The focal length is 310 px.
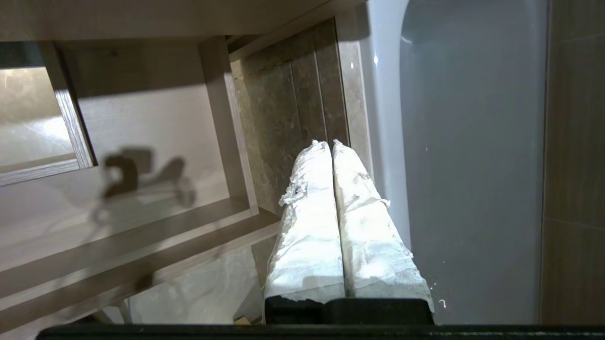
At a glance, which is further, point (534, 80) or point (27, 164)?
point (534, 80)

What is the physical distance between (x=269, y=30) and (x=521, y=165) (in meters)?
0.82

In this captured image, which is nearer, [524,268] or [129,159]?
[129,159]

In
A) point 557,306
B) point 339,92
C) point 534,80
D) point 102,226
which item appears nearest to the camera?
point 339,92

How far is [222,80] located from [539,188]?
100.1 centimetres

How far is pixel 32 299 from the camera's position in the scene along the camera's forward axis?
1.479 ft

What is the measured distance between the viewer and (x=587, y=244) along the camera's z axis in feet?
3.17

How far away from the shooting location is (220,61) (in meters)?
0.61

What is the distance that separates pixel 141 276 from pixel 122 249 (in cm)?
10.3

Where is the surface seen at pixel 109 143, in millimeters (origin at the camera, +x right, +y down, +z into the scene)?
(-385, -54, 596)

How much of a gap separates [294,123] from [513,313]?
97.0 cm

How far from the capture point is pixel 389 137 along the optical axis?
1.734ft

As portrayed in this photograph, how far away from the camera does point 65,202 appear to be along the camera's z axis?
55.6 centimetres

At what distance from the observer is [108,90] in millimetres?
587

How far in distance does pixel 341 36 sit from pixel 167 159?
0.44 metres

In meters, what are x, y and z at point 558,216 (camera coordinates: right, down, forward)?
(0.851, 0.153, 1.004)

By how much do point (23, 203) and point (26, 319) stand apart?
0.22 meters

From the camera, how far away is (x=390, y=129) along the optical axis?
1.731 feet

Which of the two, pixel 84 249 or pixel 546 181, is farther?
pixel 546 181

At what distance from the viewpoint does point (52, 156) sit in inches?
21.28

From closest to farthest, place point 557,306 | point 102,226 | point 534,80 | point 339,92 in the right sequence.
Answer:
point 339,92 < point 102,226 < point 534,80 < point 557,306

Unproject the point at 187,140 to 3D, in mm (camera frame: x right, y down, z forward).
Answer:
(-262, -69, 683)

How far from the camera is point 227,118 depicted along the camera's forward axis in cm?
64.8
